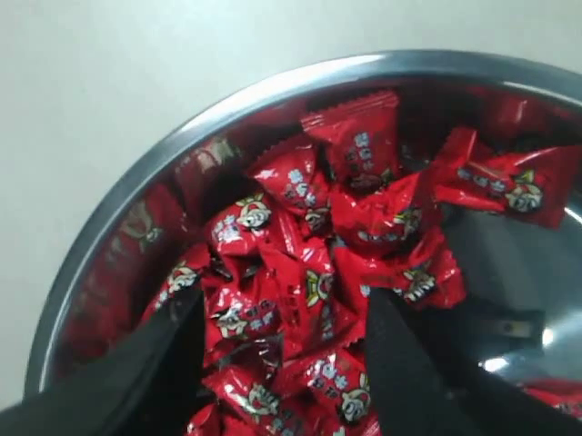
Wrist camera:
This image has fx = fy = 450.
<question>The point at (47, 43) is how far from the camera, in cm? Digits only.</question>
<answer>19.5</answer>
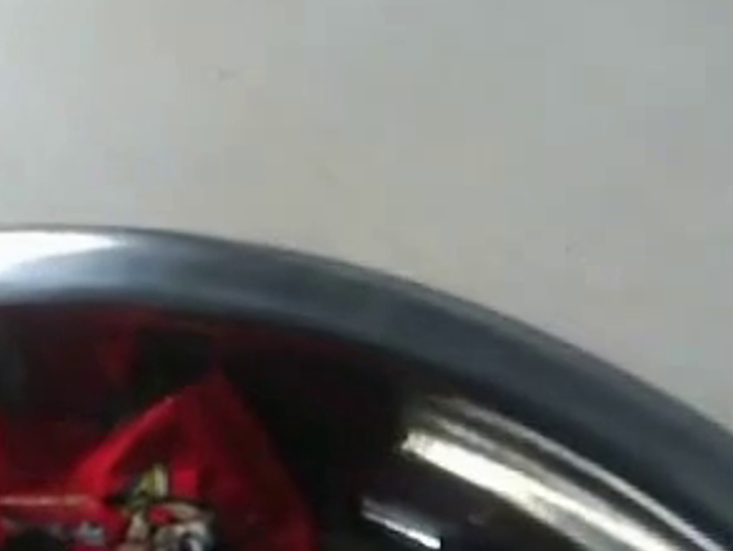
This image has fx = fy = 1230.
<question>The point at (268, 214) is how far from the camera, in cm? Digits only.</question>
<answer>15.7</answer>
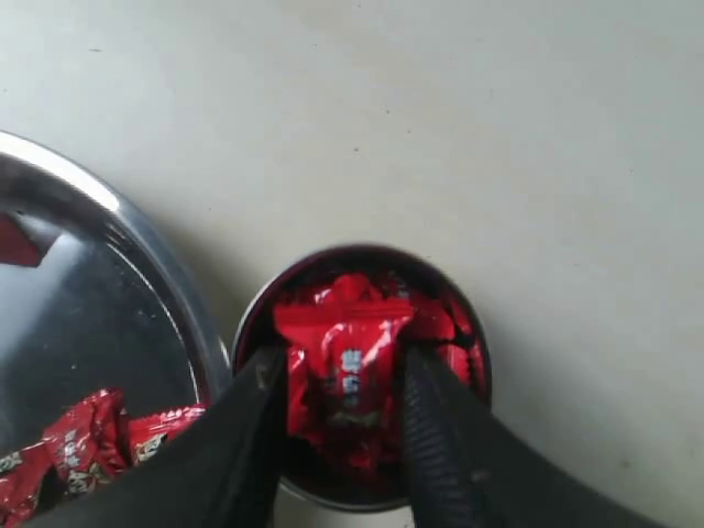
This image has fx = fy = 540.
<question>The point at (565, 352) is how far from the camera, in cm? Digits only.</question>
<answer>21.0</answer>
